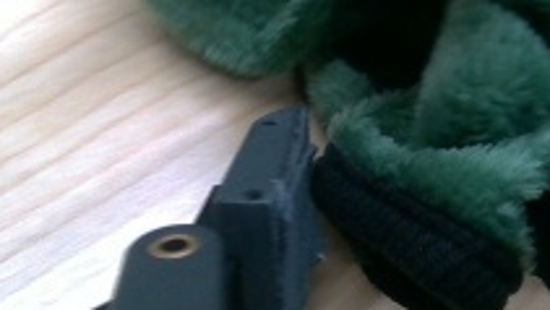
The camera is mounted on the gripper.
The spot at [100, 149] is at a depth of 11.5 centimeters.
The Euclidean distance from the spot at [152, 45] to the spot at [9, 35] measures 2.8 centimeters.
Measured from the camera, the spot at [9, 35] is 12.3 centimeters away.
From the lens, the spot at [243, 303] is about 7.8 centimeters away.
Of the spot at [152, 76] and the spot at [420, 102], the camera is closer to the spot at [420, 102].
In terms of distance to the camera, between the spot at [11, 191] and the spot at [152, 45] the larger belongs to the spot at [152, 45].
The distance separating the spot at [243, 303] and the spot at [100, 149] is roughly 5.1 centimeters.
In the real scene, the spot at [152, 76] and the spot at [420, 102] are separated by 6.3 centimeters, point to point.
